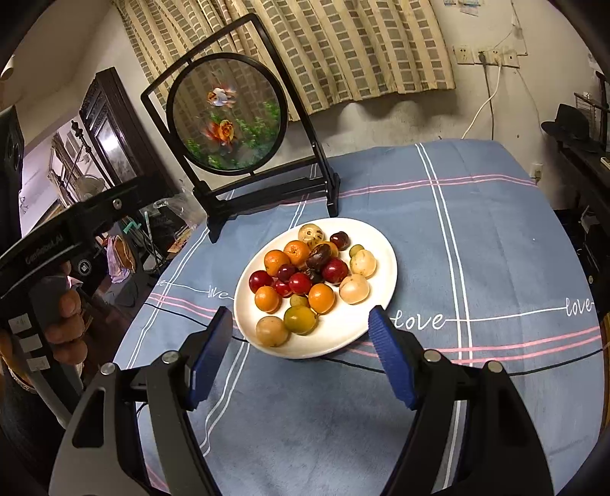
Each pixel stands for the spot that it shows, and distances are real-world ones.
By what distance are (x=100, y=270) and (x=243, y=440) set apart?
169.45 inches

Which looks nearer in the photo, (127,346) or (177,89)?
(177,89)

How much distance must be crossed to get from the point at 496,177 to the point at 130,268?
2.331 meters

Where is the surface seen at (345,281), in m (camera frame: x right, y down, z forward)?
(0.057, 0.043, 0.305)

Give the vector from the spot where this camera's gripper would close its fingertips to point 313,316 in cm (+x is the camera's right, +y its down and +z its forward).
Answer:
(1.4, 5.2, 16.7)

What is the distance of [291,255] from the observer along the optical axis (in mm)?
375

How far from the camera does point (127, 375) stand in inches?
2.47

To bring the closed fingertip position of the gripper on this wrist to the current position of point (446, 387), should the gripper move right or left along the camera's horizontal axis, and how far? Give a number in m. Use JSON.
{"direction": "right", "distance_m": 0.046}

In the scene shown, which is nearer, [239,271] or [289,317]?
[289,317]

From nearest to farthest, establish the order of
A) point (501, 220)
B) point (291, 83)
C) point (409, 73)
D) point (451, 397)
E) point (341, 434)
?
point (451, 397) < point (341, 434) < point (501, 220) < point (291, 83) < point (409, 73)

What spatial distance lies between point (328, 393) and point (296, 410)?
4.5cm

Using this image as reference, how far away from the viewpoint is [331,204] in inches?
18.61

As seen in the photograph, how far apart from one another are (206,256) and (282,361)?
0.367m

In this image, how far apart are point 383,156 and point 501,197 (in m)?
0.320

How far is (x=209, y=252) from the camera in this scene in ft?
1.869

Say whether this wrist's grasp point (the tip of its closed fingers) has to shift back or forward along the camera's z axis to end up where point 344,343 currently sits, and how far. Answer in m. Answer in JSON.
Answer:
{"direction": "forward", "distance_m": 0.115}

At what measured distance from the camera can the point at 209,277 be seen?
49.2 cm

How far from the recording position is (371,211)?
427mm

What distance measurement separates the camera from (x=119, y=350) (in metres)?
0.420

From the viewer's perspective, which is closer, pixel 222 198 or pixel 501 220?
pixel 501 220

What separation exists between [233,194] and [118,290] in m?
1.659

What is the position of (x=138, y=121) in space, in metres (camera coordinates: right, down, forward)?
(-1.123, -0.877, 1.141)

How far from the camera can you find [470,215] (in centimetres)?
30.9

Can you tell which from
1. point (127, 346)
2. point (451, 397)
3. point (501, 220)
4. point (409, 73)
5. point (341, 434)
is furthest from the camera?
point (409, 73)

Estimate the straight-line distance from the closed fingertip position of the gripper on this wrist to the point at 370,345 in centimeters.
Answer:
17.5

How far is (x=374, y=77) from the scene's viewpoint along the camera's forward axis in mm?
704

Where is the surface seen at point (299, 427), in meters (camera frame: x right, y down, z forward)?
(-0.004, 0.209, 0.218)
